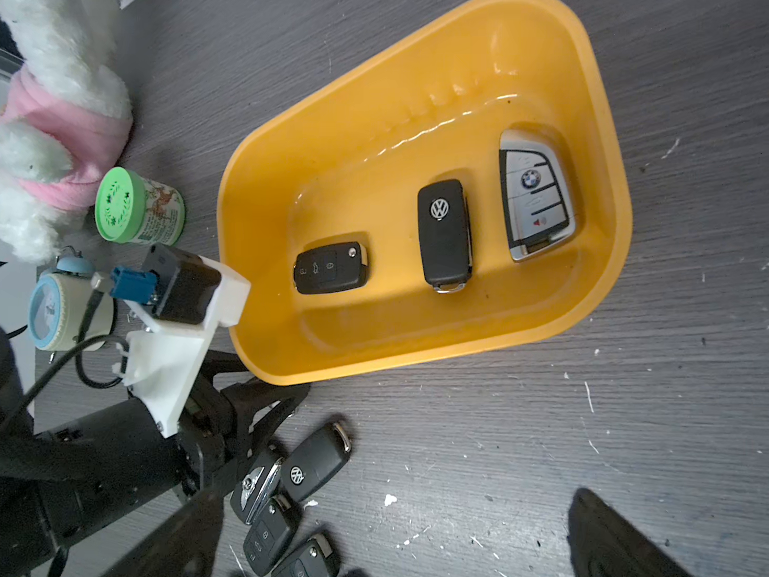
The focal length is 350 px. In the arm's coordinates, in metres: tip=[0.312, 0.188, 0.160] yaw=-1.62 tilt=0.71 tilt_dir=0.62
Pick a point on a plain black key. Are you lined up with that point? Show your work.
Plain black key: pixel (443, 237)
Going straight down, the gripper lands at: (516, 405)
Gap right in the picture ≈ -0.040 m
Gap up in the picture ≈ 0.101 m
Picture right, in the arm's axes = (cos(yaw), sin(yaw)) = (cos(-1.62), sin(-1.62)) = (-0.049, -0.999)
Picture up, in the arm's axes = (-sin(yaw), cos(yaw)) = (0.999, -0.049)
Move = gap right · picture right + gap up · picture up = -0.040 · (-0.049, -0.999) + 0.101 · (0.999, -0.049) = (0.103, 0.035) m
Goal = tip + move = (0.312, 0.188) + (0.103, 0.035) = (0.415, 0.223) m
Length of the move = √(0.103² + 0.035²) = 0.109 m
Lined up (within 0.02 m)? 0.109 ≥ 0.02, so no
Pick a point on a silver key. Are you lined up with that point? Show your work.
Silver key: pixel (537, 205)
Going straight down, the gripper lands at: (516, 405)
Gap right in the picture ≈ 0.018 m
Gap up in the picture ≈ 0.113 m
Picture right, in the arm's axes = (cos(yaw), sin(yaw)) = (cos(-1.62), sin(-1.62)) = (-0.049, -0.999)
Picture up, in the arm's axes = (-sin(yaw), cos(yaw)) = (0.999, -0.049)
Move = gap right · picture right + gap up · picture up = 0.018 · (-0.049, -0.999) + 0.113 · (0.999, -0.049) = (0.112, -0.024) m
Goal = tip + move = (0.312, 0.188) + (0.112, -0.024) = (0.424, 0.164) m
Length of the move = √(0.112² + (-0.024)²) = 0.115 m
Lined up (within 0.02 m)? 0.115 ≥ 0.02, so no
